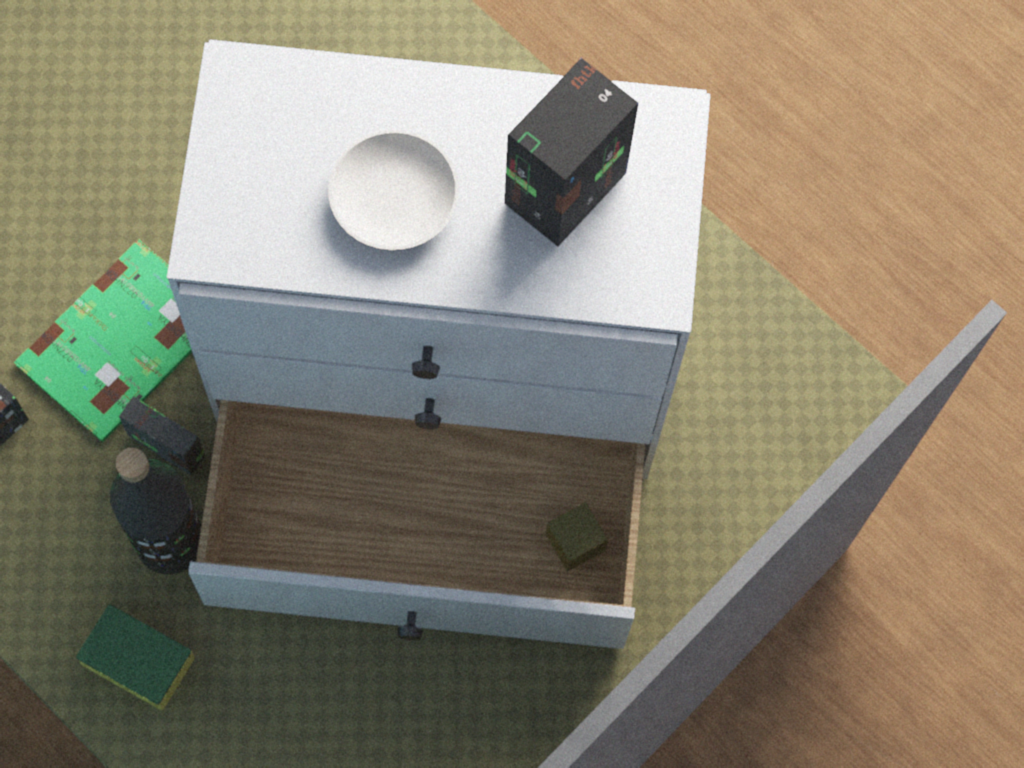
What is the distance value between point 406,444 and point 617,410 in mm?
339

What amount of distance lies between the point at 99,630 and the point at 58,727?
27.76 inches

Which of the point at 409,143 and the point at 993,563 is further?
the point at 993,563

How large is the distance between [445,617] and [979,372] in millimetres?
1174

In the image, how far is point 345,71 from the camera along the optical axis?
2.08m

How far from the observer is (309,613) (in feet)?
7.80

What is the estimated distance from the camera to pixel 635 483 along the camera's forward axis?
2.32 meters

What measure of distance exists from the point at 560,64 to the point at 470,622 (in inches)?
49.07

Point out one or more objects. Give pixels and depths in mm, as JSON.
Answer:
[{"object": "box", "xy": [162, 435], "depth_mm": 2384}, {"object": "book", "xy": [111, 343], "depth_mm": 2481}]

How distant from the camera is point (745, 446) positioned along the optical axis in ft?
8.11

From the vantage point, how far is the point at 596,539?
2.37 meters

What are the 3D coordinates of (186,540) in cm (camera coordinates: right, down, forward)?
(-34.4, 16.5, 232.8)

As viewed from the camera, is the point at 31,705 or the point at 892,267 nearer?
the point at 31,705

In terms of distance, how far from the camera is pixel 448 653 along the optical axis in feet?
7.84

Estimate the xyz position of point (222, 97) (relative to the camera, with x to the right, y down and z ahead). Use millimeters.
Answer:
(-271, -268, 2066)

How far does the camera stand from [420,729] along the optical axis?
2.36 metres

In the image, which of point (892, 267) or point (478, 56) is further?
point (892, 267)

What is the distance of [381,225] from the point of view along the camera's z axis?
2.02 m
